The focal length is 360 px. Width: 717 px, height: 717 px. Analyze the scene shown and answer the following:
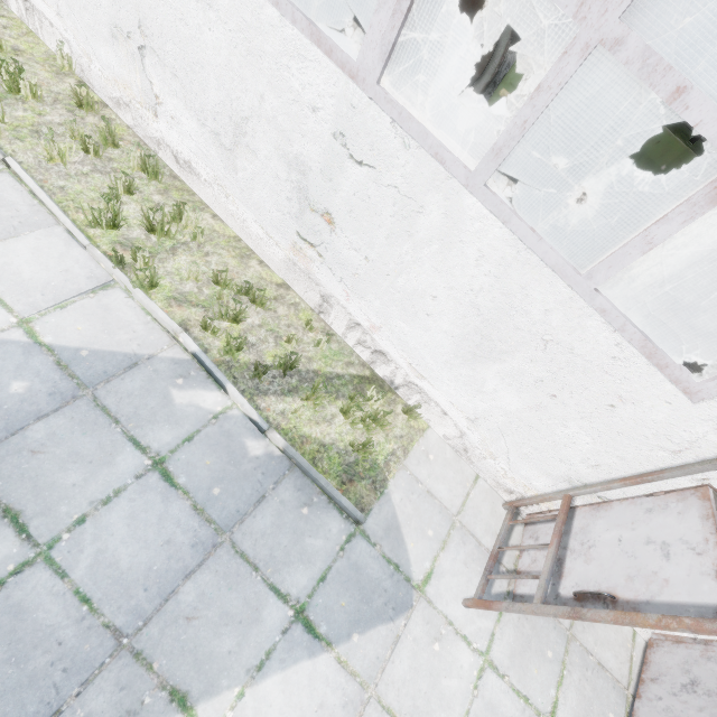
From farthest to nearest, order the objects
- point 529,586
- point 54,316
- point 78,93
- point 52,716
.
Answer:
point 78,93 > point 529,586 > point 54,316 > point 52,716

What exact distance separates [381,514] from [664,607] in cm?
263

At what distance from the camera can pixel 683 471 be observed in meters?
3.26

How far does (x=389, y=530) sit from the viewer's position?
4207 millimetres

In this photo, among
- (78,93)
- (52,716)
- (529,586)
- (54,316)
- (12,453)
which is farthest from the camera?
(78,93)

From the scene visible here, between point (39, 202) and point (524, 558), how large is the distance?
7434mm

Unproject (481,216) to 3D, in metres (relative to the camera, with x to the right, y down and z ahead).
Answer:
(1.10, -1.27, 3.21)

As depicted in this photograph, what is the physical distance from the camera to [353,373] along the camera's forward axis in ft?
16.6

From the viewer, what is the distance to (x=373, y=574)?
3.91 metres

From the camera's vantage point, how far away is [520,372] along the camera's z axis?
384cm

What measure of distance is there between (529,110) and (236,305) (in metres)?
3.77

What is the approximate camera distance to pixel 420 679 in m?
3.62

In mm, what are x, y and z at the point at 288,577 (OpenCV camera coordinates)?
(-695, 2174, 3559)

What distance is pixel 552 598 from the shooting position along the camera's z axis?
3904mm

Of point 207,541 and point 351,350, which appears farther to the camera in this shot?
point 351,350

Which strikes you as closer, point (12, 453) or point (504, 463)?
point (12, 453)

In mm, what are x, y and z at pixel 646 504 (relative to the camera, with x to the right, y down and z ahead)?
(2972, 1506, 3693)

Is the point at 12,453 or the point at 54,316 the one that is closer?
the point at 12,453

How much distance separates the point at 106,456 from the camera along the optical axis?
3.40 metres

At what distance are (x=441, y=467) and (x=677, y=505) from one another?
7.96ft

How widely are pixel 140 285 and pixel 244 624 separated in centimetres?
371

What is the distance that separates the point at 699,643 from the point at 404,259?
6011 mm

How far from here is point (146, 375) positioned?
12.8 ft
